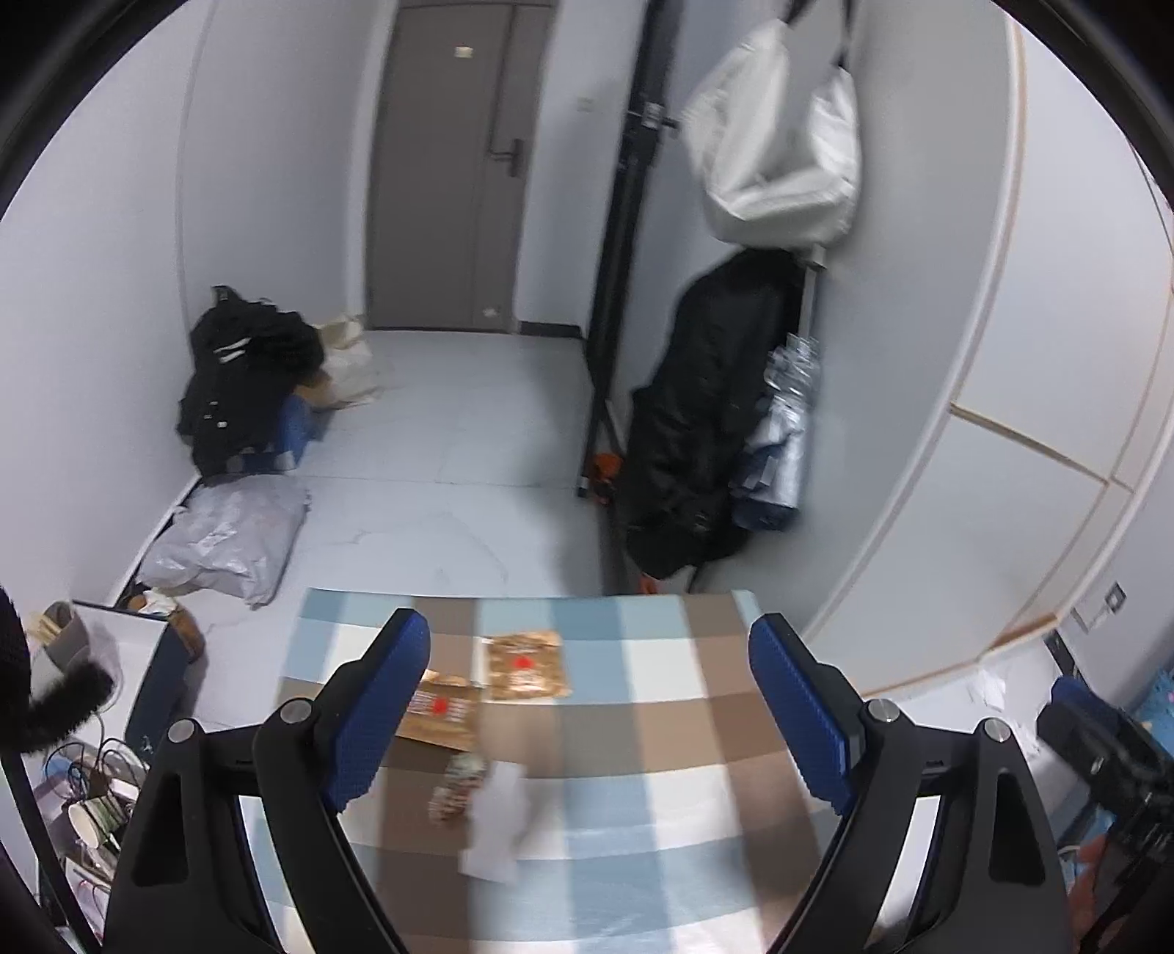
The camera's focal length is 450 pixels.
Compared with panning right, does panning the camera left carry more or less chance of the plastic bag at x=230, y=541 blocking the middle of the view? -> More.
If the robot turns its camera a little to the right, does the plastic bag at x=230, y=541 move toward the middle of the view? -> No.
